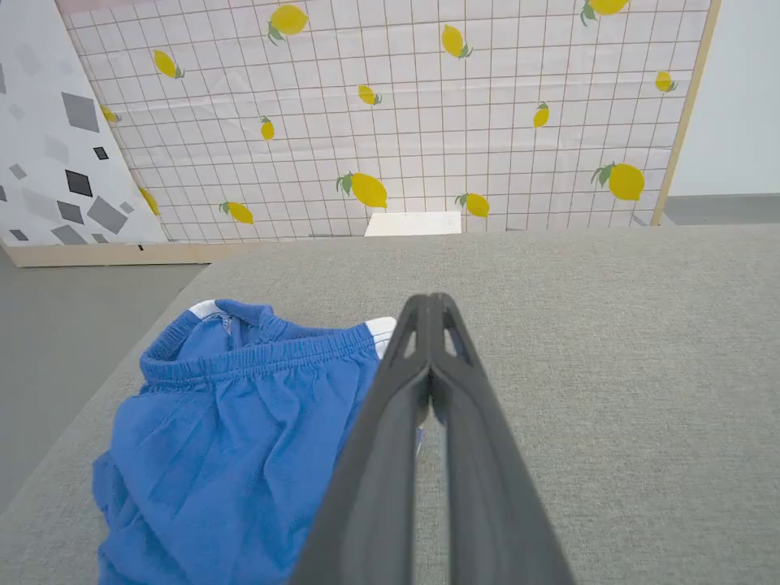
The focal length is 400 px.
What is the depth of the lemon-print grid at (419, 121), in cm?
85.6
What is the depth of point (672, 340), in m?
0.280
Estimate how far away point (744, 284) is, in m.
0.324
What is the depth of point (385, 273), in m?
0.385
